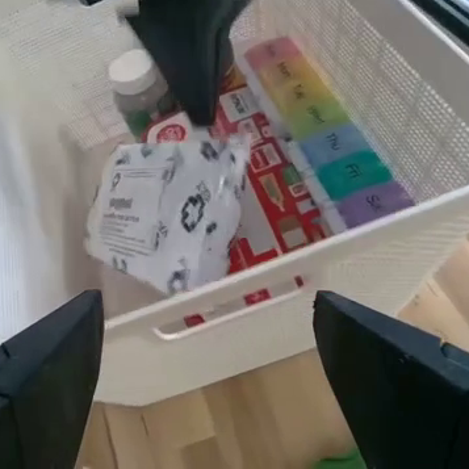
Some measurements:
Q: quick check: the rainbow pill organizer at <323, 121> to the left of gripper? Format: JSON
A: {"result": false}
Q: State whether the rainbow pill organizer at <323, 121> lies to the right or left of the white printed packet at <166, 216> as seen in the image. Format: JSON
A: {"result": "right"}
Q: On the screen, which way vertically is the rainbow pill organizer at <323, 121> from the white printed packet at <166, 216>? Up or down? Format: JSON
A: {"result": "up"}
Q: Along the gripper's pointing axis, does a displacement of 20 inches bring the fingertips beyond the plane level with the rainbow pill organizer at <323, 121>? Format: JSON
A: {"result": true}
